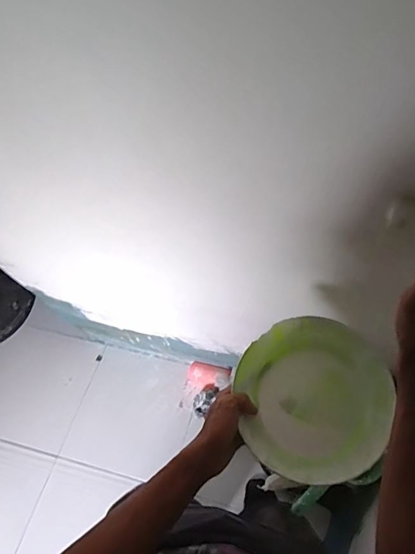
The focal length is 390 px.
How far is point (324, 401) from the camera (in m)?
0.524
